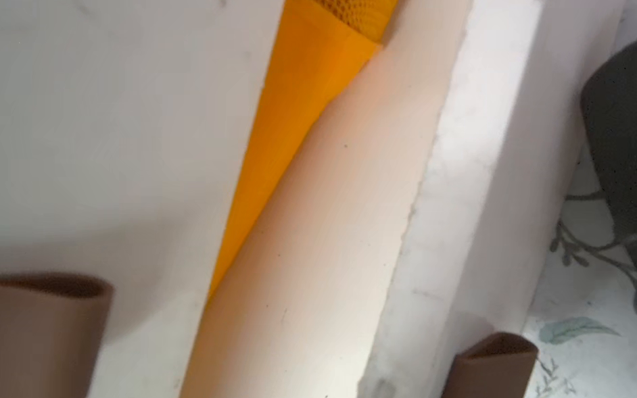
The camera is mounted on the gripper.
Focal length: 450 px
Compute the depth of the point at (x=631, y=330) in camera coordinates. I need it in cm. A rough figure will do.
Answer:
12 cm
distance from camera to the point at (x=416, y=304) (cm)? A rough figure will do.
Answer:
8 cm
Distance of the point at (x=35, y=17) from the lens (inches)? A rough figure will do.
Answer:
3 in
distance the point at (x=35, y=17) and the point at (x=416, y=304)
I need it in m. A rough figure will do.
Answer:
0.07 m
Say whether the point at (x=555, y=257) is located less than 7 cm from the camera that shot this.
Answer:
no
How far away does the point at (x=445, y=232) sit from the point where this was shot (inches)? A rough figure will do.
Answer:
3 in
